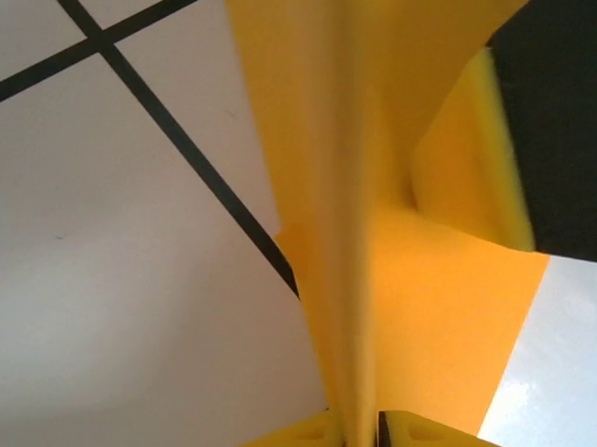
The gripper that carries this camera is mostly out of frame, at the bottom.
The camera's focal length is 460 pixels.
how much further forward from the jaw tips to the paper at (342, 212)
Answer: 1.5 inches.
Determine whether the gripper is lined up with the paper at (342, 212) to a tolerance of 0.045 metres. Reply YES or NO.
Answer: YES.
